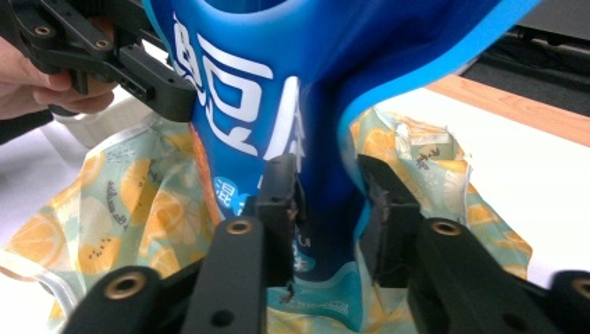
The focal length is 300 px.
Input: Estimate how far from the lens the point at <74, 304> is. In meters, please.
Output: 0.150 meters
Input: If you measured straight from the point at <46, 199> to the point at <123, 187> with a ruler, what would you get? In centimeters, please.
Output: 14.1 centimeters
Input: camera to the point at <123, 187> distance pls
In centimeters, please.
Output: 18.9 centimeters
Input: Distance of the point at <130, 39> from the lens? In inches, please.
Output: 7.5 inches
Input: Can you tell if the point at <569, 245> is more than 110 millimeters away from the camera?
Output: yes
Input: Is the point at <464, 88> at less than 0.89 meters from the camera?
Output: yes
